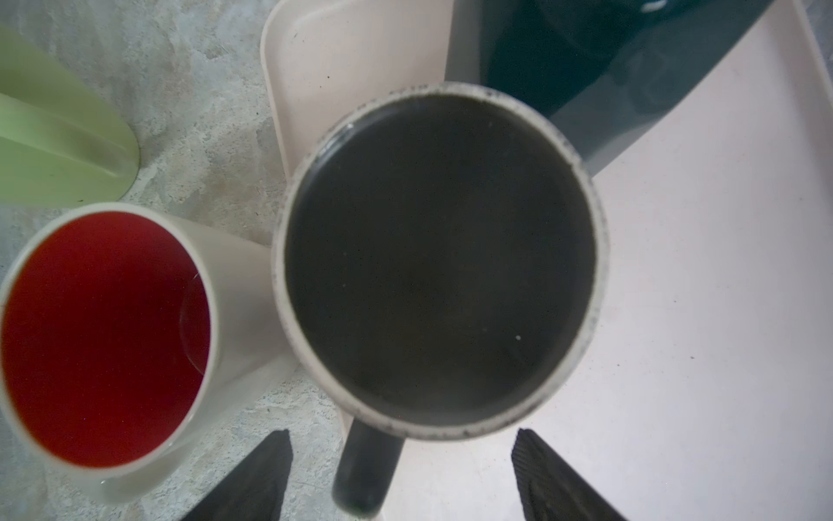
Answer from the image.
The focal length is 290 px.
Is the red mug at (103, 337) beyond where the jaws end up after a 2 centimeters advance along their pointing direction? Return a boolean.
True

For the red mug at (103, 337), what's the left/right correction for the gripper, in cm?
My estimate is 13.1 centimeters to the left.

